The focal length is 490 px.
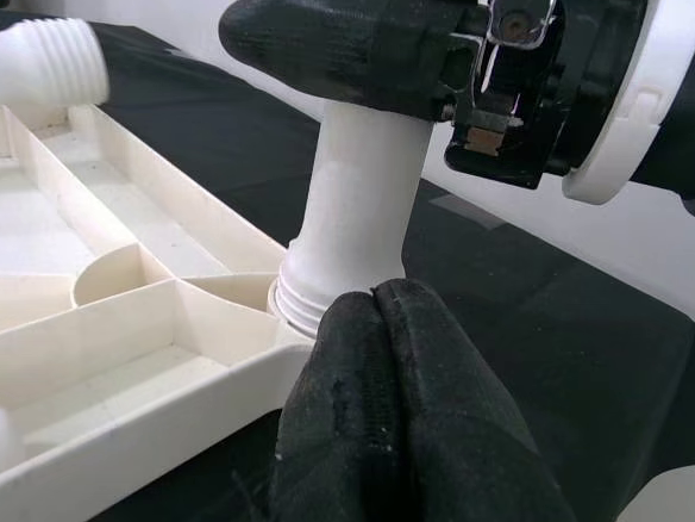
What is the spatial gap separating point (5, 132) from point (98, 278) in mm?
169

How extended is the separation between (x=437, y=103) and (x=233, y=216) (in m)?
0.14

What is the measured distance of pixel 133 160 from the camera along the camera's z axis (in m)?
0.29

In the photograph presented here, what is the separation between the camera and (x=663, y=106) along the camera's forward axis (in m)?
0.10

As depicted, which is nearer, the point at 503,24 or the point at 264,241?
the point at 503,24

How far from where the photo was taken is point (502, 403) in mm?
62

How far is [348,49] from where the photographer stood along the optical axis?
0.351ft

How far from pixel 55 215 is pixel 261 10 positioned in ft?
0.65

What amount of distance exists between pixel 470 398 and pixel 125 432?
87 millimetres

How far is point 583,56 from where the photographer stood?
0.335 ft

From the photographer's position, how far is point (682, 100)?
0.10 metres

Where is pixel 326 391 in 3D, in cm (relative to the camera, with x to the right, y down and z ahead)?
(-0.3, 1.7, 6.3)

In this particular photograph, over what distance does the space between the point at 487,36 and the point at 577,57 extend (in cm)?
2.0

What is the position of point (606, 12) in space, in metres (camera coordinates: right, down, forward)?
(0.054, -0.052, 0.100)

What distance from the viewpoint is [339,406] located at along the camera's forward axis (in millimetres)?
61

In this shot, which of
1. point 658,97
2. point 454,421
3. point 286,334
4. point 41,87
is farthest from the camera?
point 41,87

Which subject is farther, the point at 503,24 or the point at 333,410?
the point at 503,24

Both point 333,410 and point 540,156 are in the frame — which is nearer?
point 333,410

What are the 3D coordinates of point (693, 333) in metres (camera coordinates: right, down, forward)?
(0.211, 0.044, 0.295)

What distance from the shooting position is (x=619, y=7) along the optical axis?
3.91 inches

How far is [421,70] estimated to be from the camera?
0.11 meters

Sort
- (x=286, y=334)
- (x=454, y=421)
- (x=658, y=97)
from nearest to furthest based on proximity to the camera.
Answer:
(x=454, y=421)
(x=658, y=97)
(x=286, y=334)

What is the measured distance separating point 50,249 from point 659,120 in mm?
244
